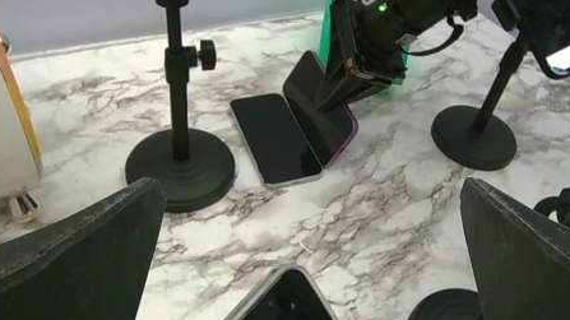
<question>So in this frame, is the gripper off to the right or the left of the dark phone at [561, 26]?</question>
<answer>left</answer>
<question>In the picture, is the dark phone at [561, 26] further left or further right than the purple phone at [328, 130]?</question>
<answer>right</answer>
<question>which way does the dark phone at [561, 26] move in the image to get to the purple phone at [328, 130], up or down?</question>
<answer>down</answer>
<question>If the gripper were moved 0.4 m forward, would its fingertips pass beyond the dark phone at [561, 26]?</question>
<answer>yes</answer>
